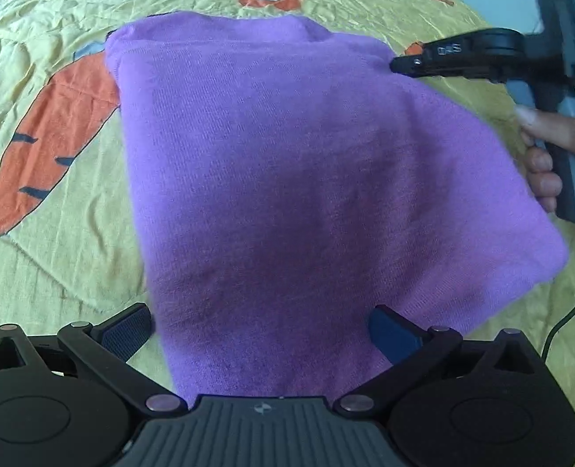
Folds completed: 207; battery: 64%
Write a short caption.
A robot gripper reaches over a purple cloth on a quilted cover.

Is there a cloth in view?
Yes, there is.

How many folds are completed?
207 folds have been completed.

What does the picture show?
A purple cloth lies spread on a pale yellow-green quilted fabric with orange-red patches, with dark gripper fingers at the bottom and another robotic gripper at the upper right.

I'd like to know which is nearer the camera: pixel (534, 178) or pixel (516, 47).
pixel (516, 47)

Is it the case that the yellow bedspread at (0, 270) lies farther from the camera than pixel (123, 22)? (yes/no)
no

